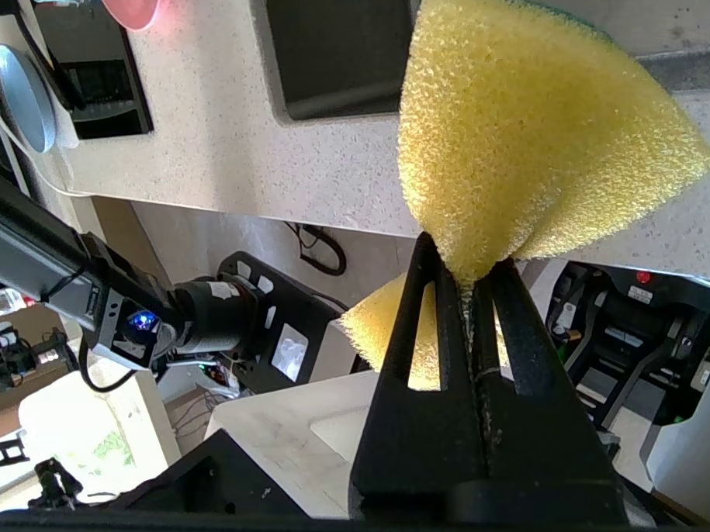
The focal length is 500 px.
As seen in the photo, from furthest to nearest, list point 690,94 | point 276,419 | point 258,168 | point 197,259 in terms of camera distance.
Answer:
point 197,259, point 258,168, point 276,419, point 690,94

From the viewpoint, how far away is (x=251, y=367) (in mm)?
674

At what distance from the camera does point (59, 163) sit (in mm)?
1075

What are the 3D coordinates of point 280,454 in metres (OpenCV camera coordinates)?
(-0.044, 0.113, 0.307)

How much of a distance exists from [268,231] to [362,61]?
5.809ft

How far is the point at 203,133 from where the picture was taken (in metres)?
0.61

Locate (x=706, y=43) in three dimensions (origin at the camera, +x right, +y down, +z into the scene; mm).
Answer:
(302, -192, 391)

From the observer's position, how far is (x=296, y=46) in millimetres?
486

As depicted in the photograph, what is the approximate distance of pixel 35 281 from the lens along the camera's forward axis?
485 millimetres

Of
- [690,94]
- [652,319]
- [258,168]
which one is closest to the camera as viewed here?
[690,94]

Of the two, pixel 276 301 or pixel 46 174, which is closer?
pixel 276 301

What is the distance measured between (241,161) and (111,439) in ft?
4.41

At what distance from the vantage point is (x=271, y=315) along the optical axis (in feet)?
2.13

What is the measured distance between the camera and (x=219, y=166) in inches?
24.07

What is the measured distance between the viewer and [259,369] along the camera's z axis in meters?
0.66

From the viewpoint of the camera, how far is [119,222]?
3.22 metres

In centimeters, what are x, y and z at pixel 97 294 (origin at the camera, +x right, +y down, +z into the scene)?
(-24.9, 2.7, 51.5)

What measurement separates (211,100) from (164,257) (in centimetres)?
280.6

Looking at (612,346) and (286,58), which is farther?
(612,346)

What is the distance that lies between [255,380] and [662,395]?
887 mm

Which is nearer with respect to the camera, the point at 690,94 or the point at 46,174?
the point at 690,94

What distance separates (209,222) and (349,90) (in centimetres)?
223.1

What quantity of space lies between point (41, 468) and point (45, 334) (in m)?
0.66
